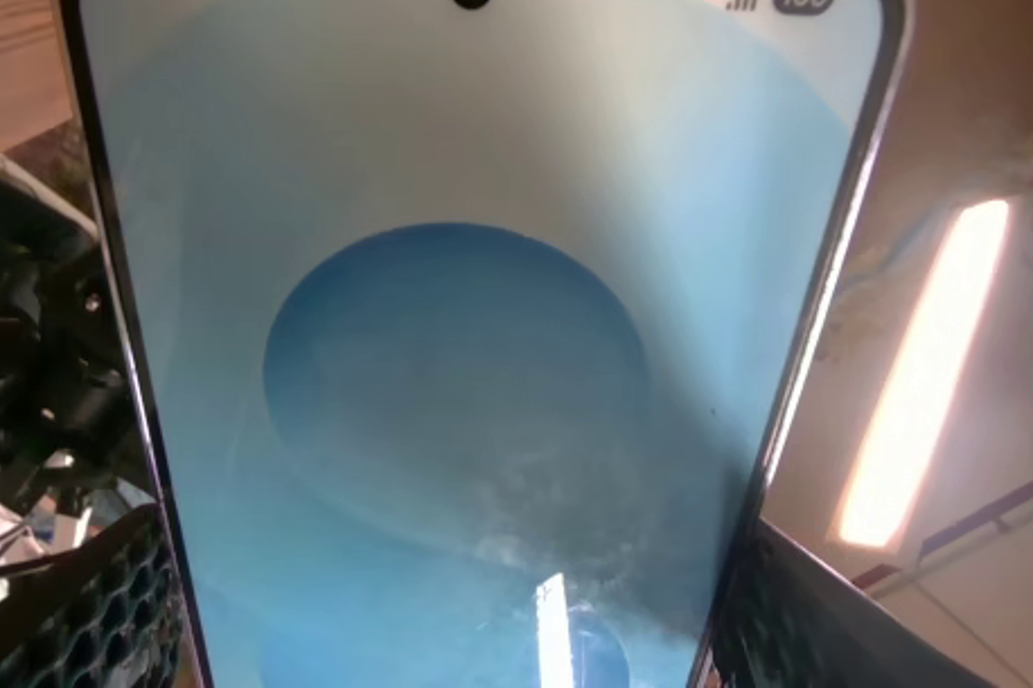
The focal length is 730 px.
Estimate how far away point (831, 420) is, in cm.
276.2
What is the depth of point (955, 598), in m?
2.354
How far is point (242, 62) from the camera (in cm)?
6.3
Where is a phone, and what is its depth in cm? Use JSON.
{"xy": [483, 136], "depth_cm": 6.5}
